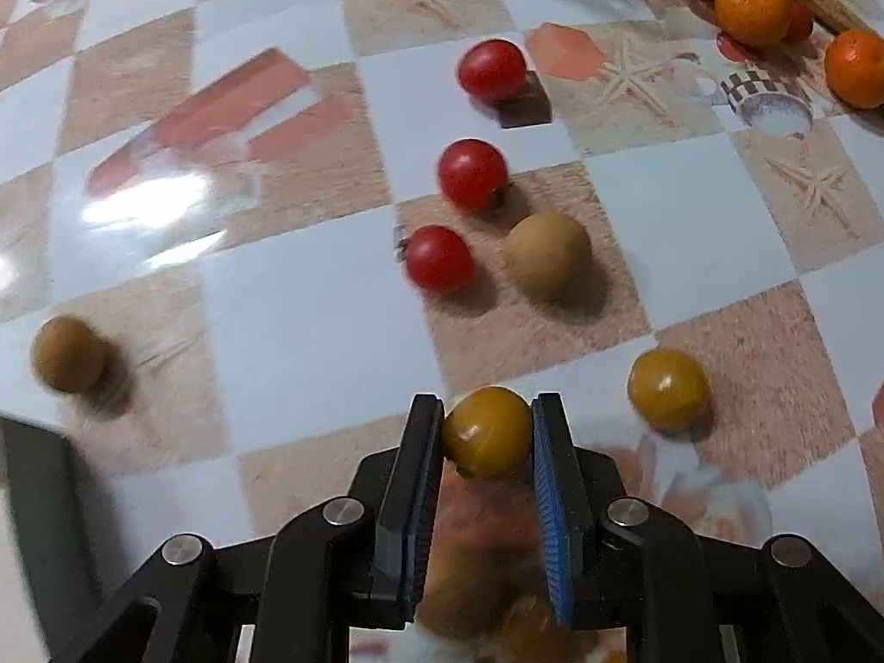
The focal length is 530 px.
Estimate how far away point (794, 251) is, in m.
0.178
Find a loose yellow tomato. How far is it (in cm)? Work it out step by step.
Location: (669, 390)
Endpoints: (638, 412), (697, 363)
Span in the image = √((697 - 638)² + (412 - 363)²) = 77 px
Actual span ≈ 2.1 cm
Depth = focal length × actual span / span in the image = 530 × 2.1 / 77 = 14.5 cm
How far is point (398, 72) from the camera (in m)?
0.187
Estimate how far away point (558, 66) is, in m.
0.195
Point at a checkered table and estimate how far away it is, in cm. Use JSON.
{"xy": [276, 287], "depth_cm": 15.5}
